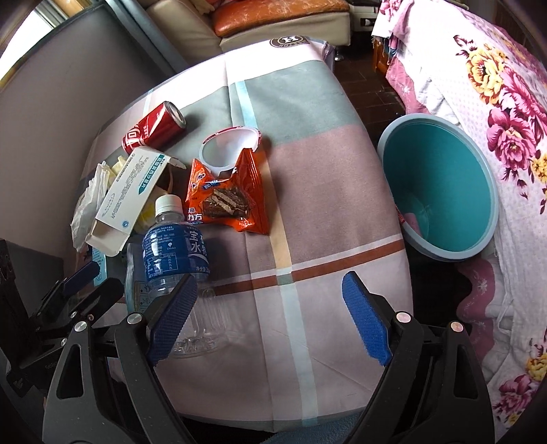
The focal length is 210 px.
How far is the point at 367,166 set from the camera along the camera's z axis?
7.76 inches

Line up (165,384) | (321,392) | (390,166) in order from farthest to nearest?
(390,166), (165,384), (321,392)

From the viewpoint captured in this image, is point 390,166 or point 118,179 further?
point 390,166

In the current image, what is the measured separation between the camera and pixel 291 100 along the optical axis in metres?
0.24

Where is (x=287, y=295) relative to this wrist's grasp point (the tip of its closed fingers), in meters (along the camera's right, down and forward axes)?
(0.015, 0.033, 0.054)

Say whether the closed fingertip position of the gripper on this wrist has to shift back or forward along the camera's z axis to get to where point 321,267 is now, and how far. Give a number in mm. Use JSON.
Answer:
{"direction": "forward", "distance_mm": 54}

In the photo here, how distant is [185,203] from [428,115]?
0.39 m

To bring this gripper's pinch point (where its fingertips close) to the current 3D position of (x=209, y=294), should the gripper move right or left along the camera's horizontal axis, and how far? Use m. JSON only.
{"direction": "left", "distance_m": 0.058}

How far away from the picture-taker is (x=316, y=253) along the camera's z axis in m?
0.19

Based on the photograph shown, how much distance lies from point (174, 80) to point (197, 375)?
518mm

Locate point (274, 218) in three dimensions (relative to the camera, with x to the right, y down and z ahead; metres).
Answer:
(0.004, -0.002, 0.207)

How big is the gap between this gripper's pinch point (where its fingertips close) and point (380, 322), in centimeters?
7.5

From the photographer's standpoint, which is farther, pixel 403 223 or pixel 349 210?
pixel 403 223

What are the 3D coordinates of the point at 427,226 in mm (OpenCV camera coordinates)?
(370, 14, 395)

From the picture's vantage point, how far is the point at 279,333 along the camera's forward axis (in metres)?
0.17

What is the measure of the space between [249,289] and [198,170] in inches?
5.17

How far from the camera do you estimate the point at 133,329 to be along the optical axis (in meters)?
0.06

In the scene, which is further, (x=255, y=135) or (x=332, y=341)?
(x=255, y=135)

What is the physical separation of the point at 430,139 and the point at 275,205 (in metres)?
0.32

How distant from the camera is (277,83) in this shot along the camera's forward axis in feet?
0.86

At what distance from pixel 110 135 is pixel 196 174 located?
379mm

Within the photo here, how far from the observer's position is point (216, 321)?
18.6 cm

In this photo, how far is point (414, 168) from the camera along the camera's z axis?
0.36 m

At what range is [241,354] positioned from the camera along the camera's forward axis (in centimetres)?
17.6

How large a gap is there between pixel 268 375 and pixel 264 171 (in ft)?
0.70

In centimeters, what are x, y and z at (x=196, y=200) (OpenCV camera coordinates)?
(-7.2, -2.0, 19.7)

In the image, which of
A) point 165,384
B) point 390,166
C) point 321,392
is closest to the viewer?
point 321,392
